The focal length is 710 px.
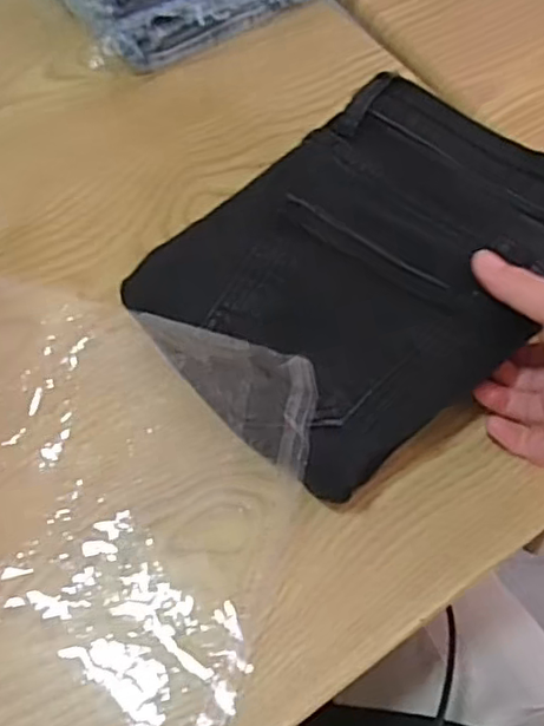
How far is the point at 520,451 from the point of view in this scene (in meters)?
0.384

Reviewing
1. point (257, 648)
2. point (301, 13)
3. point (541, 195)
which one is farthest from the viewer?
point (301, 13)

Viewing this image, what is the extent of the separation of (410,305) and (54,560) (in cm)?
23.0

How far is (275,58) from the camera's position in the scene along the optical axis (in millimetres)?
546

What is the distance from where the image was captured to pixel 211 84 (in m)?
0.540

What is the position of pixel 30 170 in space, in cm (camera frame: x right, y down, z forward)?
(-17.2, -13.7, 51.5)

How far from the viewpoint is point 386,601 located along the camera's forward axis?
363 millimetres

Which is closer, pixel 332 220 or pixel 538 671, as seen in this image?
pixel 332 220

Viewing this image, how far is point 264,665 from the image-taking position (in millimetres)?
349

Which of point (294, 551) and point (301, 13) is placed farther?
point (301, 13)

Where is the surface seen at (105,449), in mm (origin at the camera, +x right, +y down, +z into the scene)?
(-93, 49, 401)

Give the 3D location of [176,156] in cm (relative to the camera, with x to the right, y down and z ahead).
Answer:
(-6.7, -14.6, 51.0)

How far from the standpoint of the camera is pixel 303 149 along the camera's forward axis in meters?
0.423

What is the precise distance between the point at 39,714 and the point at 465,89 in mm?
482

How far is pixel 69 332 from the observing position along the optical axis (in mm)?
430

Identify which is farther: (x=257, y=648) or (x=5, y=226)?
(x=5, y=226)

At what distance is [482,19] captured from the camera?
554 mm

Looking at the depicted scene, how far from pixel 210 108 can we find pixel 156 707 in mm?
402

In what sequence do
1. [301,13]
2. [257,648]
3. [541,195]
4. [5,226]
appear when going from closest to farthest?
[257,648] → [541,195] → [5,226] → [301,13]

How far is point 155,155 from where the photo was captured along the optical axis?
0.513 meters

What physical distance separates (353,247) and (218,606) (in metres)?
0.204

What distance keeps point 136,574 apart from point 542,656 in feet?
1.163

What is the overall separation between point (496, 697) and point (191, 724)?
26.4 centimetres
